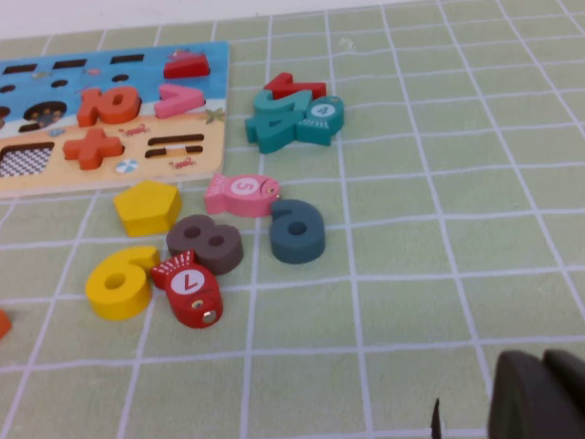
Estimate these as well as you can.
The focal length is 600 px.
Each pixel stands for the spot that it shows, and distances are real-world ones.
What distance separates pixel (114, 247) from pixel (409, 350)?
I get 15.7 centimetres.
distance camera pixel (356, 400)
About 23.8 centimetres from the camera.
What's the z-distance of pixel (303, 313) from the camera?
About 27.1 centimetres from the camera.
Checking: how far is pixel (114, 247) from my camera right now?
Approximately 31.1 centimetres.
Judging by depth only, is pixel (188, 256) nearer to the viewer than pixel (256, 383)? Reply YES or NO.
NO.
